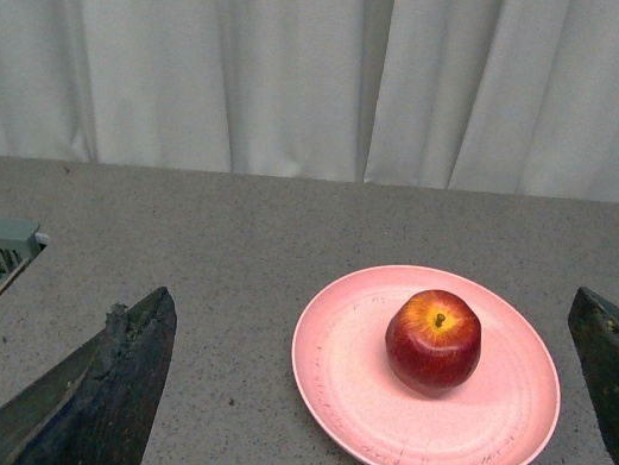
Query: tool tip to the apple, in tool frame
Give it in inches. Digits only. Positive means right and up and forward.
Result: (3.0, -7.8, 7.8)
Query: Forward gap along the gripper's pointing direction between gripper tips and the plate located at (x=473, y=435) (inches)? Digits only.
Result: 6.3
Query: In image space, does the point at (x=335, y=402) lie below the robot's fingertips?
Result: yes
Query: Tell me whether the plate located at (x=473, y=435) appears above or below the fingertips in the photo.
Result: below
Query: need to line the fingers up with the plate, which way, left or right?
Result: right
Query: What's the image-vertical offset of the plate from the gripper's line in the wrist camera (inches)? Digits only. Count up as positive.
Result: -10.7
